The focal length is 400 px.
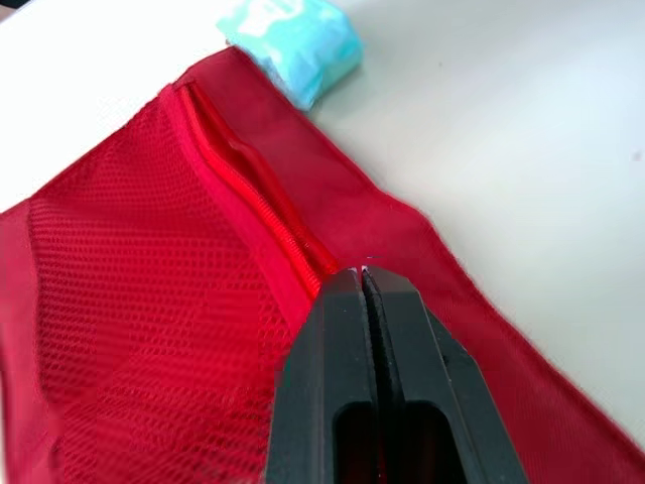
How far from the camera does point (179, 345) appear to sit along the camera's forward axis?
133 millimetres

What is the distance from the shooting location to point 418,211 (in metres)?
0.144

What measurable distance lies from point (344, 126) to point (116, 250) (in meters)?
0.111

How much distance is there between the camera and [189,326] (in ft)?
0.441

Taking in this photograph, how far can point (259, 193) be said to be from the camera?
0.140 m

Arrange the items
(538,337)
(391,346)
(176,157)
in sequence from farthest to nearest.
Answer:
1. (176,157)
2. (538,337)
3. (391,346)

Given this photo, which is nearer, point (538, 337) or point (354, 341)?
point (354, 341)

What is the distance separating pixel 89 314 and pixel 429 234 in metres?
0.134

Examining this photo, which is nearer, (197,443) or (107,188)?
(197,443)

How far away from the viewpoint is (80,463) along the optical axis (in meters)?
0.129

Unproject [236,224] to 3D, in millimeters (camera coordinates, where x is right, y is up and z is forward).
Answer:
(-32, 7, 143)

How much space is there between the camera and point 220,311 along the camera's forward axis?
0.430 ft

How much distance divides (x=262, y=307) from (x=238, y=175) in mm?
50

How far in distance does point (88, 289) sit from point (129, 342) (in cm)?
3.5

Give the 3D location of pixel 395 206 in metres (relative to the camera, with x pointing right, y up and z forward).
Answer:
(0.024, 0.013, 0.138)

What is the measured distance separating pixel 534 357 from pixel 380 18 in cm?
17.8

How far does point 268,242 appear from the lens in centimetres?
13.2

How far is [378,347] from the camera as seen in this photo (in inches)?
2.69

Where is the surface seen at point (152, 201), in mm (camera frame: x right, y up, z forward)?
(-74, 19, 169)

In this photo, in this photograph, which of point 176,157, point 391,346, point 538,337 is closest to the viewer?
point 391,346

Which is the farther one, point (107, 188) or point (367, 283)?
point (107, 188)

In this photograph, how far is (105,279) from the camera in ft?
0.520

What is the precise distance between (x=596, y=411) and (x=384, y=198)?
3.42 inches
